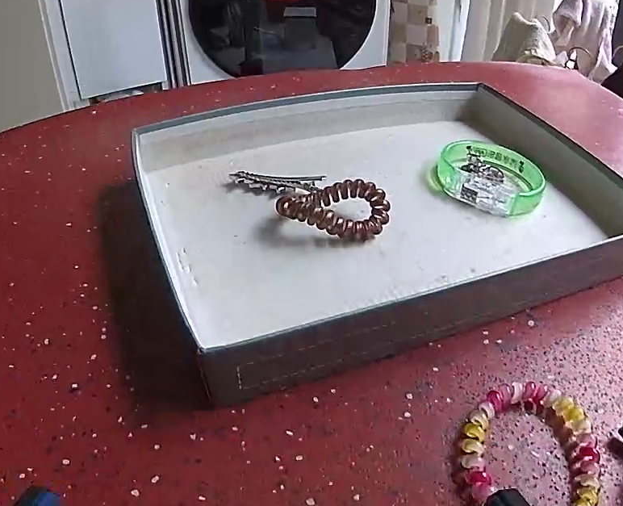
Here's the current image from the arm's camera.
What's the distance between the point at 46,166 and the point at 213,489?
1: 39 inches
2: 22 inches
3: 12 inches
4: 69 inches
3

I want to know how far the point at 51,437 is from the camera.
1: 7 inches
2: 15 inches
1

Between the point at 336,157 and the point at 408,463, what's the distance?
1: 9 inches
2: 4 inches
1

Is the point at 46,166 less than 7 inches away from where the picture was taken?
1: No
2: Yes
1

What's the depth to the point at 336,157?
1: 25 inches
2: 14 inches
2

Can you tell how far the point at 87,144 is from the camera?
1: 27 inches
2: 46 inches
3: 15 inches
3

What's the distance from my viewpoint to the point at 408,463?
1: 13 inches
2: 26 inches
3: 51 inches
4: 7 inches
4

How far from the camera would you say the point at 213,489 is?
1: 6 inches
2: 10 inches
1

